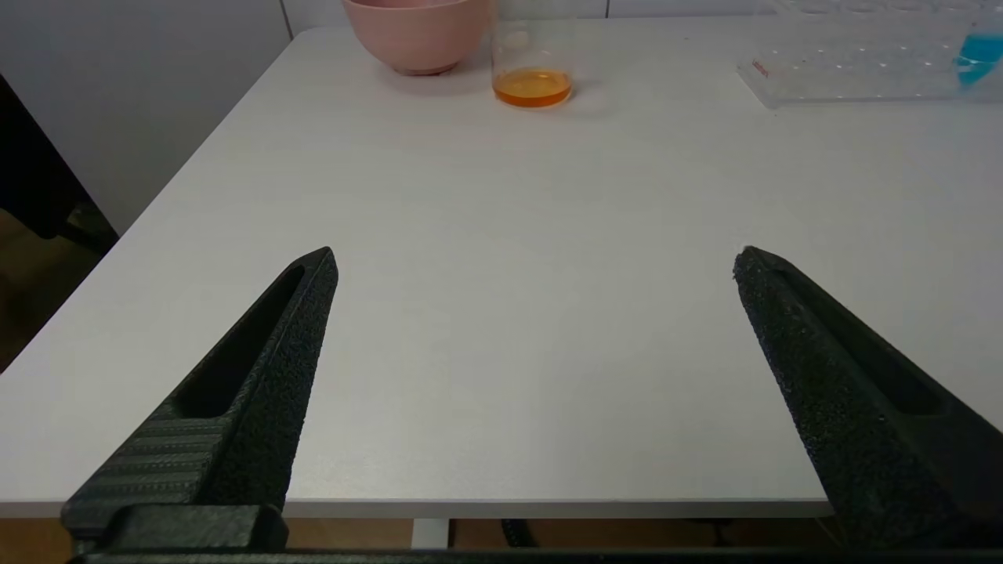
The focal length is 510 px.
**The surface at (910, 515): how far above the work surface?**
6 inches

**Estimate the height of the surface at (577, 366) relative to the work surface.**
0 inches

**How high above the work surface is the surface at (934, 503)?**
6 inches

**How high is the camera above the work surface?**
8 inches

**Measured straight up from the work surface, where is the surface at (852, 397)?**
6 inches

